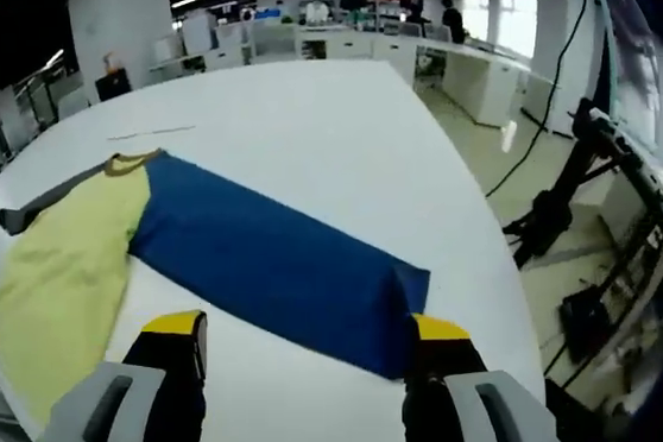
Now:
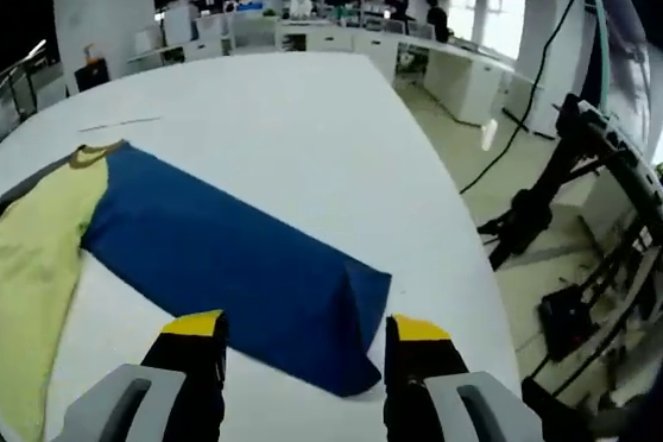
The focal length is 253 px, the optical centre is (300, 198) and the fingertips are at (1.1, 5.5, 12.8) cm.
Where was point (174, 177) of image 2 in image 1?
[217, 185]
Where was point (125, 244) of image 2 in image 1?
[175, 249]
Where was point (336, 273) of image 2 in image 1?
[381, 272]
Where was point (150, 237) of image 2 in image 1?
[200, 242]
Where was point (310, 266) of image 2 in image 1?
[355, 265]
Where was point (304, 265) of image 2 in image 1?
[350, 264]
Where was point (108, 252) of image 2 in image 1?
[158, 257]
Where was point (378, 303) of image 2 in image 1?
[421, 297]
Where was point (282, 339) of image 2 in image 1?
[333, 331]
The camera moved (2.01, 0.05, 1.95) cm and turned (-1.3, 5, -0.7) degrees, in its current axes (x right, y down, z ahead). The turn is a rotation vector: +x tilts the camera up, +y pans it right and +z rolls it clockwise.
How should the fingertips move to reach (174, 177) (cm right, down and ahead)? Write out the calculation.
Same point in image 1: (217, 185)
Lens distortion: too large to triangulate
Depth ~ 26.8 cm
Right of the camera ~ -14.8 cm
Down from the camera ~ -2.5 cm
From the fingertips = (right, down, depth) - fingertips = (-14.8, -2.5, 26.8) - (1.1, 5.5, 12.8) = (-15.9, -8.0, 14.0) cm
If I closed now, would that point be between the fingertips? no
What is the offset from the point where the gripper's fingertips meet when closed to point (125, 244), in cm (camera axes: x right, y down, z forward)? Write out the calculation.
Same point in image 1: (175, 249)
Lens distortion: too large to triangulate
Depth ~ 19.5 cm
Right of the camera ~ -16.6 cm
Down from the camera ~ 4.3 cm
From the fingertips = (right, down, depth) - fingertips = (-16.6, 4.3, 19.5) - (1.1, 5.5, 12.8) = (-17.7, -1.2, 6.7) cm
If I closed now, would that point be between the fingertips? no
